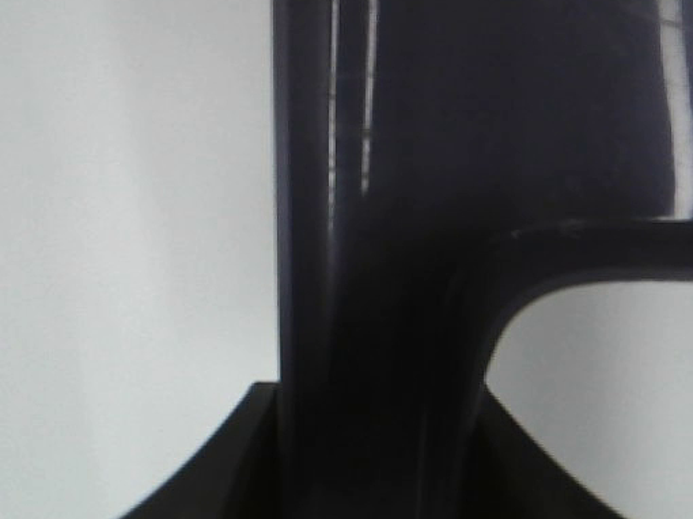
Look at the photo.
Prompt: What's the straight distance from point column 201, row 147 over to point column 193, row 7? In mm, please. Leave out the unit.
Response: 38

Prompt: Could you estimate how far point column 173, row 349 is from the camera? In mm, please. Leave out the unit.
Response: 217

Prompt: What is the true 3D distance from point column 215, row 271 to point column 500, row 374? In mm, please. Leave out the unit.
Response: 94

Prompt: What's the as-the-crow-flies distance from point column 173, row 349 to point column 238, row 325? In mm, please. Leave out the unit.
Response: 23

